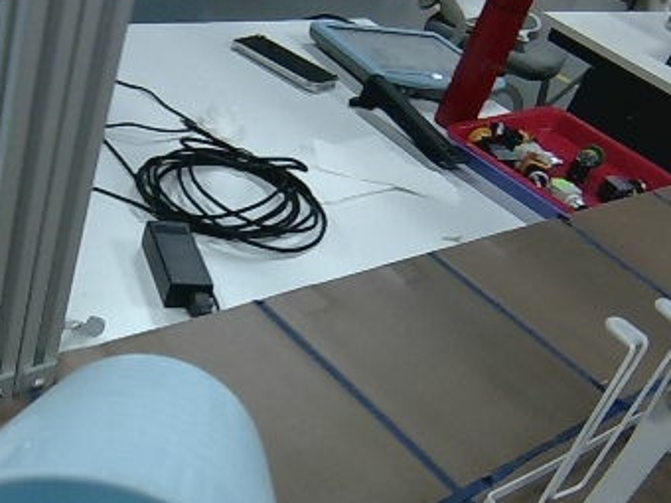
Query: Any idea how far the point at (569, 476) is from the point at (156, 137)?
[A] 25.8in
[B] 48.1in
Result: [A] 25.8in
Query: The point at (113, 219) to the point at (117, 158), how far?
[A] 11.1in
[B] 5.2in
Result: [B] 5.2in
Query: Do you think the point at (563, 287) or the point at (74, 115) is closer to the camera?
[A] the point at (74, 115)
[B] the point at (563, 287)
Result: [A] the point at (74, 115)
